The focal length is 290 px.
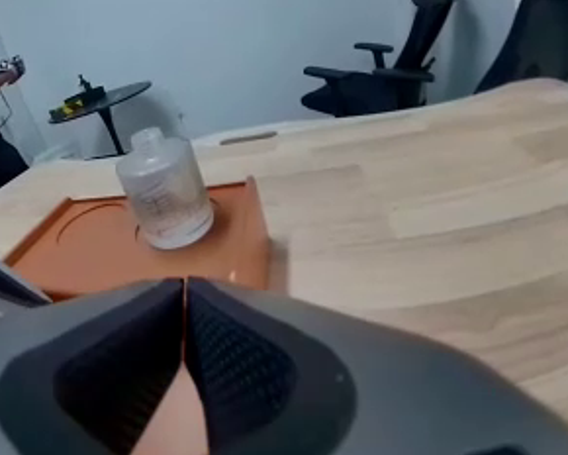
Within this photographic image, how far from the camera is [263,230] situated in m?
0.30

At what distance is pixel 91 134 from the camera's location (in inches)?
79.76

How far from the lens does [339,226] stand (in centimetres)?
33.7

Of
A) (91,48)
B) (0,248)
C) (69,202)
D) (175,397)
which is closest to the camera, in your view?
(175,397)

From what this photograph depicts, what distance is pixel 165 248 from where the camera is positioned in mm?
239

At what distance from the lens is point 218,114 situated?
2.02 meters

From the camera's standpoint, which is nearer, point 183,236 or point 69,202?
point 183,236

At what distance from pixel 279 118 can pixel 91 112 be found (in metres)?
1.29

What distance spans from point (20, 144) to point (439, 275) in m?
2.78

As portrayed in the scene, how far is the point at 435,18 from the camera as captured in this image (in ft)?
3.53

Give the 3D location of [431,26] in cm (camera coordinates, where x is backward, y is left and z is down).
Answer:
(-110.4, -70.1, -78.8)

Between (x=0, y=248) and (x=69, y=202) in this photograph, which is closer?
(x=69, y=202)

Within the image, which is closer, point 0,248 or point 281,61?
point 0,248

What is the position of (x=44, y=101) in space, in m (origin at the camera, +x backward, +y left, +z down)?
(-1.785, 1.998, -0.976)

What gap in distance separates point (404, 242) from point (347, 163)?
0.17 metres

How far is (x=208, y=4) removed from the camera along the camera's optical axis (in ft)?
4.95

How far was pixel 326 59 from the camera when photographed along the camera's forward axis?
179.1 cm

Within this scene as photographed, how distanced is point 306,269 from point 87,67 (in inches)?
92.81

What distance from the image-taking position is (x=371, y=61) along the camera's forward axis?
1.80 meters

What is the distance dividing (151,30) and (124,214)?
1.97m

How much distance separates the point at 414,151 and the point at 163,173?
362 millimetres

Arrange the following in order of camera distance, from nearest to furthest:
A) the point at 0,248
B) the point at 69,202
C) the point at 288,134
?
the point at 69,202 < the point at 0,248 < the point at 288,134

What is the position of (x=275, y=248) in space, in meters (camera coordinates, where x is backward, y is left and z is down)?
(-0.326, 0.009, 0.022)
